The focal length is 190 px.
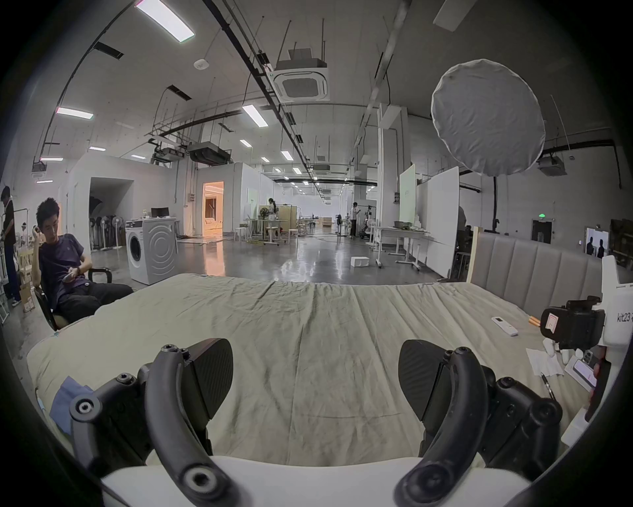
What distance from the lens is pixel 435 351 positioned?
2.94 inches

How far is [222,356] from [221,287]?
36.18 inches

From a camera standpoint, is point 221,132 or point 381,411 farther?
point 221,132

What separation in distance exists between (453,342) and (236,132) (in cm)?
829.3

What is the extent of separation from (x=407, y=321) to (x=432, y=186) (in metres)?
3.484

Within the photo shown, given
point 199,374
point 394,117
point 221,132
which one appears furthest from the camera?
point 221,132

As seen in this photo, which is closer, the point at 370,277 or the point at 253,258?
the point at 370,277

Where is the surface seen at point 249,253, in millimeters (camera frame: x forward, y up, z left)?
(4435, 33, 1645)

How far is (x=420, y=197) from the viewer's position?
370.4 centimetres

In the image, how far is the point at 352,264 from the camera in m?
3.376

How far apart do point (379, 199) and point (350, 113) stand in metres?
3.289

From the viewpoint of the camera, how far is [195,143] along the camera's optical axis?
5.197 metres

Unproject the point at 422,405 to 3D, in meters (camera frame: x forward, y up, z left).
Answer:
(0.065, -0.077, -0.054)

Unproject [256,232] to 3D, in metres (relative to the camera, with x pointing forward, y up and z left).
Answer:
(6.645, 0.801, 2.202)

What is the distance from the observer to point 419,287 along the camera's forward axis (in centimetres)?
96.9

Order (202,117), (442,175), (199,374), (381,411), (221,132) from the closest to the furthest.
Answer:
(199,374)
(381,411)
(442,175)
(202,117)
(221,132)

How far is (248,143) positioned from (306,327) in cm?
817.3

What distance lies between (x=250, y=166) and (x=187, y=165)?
8.875 ft

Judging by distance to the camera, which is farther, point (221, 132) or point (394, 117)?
point (221, 132)

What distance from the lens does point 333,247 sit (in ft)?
17.554

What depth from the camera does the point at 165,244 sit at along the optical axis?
1.998 meters

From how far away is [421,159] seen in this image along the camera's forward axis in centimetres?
567.6

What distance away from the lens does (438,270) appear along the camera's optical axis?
2750mm
